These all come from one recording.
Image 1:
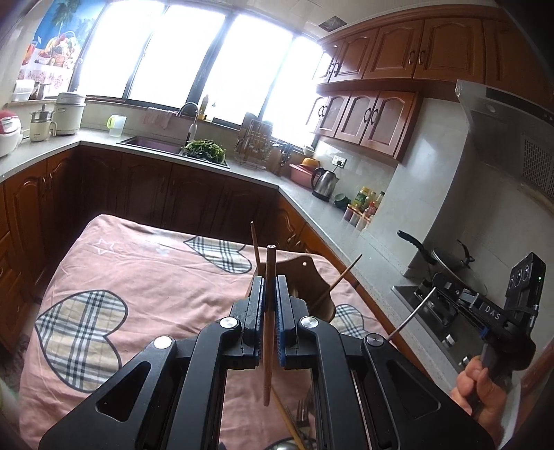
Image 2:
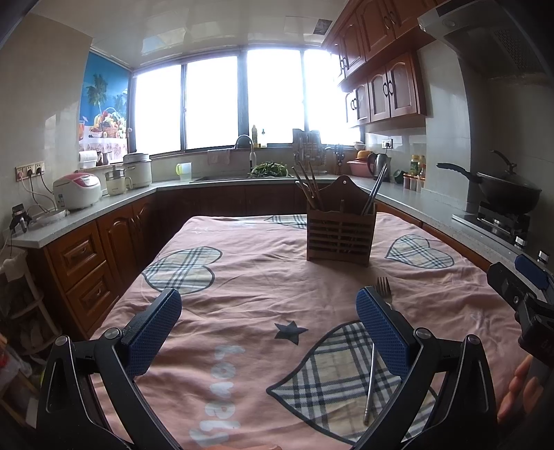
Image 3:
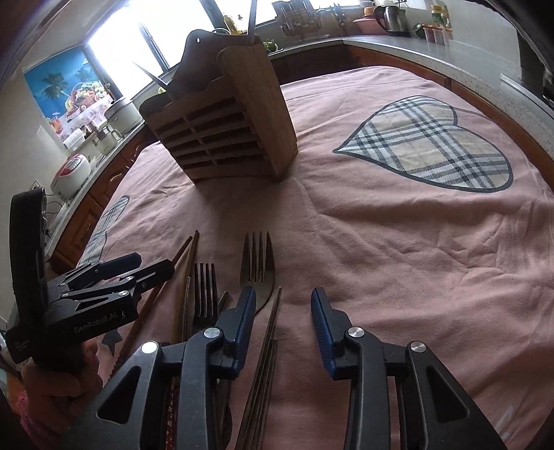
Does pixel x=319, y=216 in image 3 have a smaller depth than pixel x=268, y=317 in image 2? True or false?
True
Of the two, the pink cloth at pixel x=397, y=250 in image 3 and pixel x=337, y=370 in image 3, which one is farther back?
The pink cloth at pixel x=397, y=250 in image 3
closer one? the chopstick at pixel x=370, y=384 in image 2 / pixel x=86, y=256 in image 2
The chopstick at pixel x=370, y=384 in image 2
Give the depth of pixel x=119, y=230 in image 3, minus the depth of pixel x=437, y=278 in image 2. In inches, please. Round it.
-2 inches
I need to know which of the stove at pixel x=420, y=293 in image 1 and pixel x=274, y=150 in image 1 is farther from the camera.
Pixel x=274, y=150 in image 1
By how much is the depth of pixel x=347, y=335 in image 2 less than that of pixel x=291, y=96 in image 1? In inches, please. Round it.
62 inches
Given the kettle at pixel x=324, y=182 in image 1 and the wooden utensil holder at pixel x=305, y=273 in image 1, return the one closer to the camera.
The wooden utensil holder
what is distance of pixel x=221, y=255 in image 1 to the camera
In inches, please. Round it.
22 inches
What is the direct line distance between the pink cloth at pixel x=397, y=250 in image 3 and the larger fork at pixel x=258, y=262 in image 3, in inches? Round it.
4 inches
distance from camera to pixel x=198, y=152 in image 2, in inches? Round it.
76 inches
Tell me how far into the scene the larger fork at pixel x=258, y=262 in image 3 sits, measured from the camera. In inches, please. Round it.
6 inches
